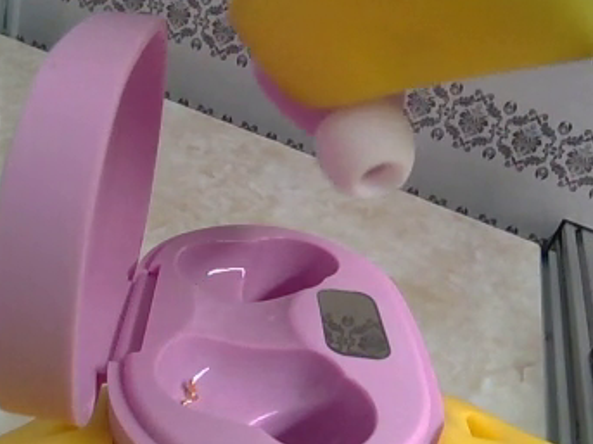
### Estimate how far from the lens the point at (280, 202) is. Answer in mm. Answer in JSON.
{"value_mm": 630}

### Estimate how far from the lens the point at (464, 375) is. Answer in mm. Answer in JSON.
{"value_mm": 503}

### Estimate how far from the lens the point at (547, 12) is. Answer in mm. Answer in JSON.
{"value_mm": 61}

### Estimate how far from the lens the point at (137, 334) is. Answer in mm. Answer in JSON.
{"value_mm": 87}

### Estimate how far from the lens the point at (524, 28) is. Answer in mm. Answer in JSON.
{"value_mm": 63}

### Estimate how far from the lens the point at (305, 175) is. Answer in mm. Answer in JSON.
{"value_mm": 688}

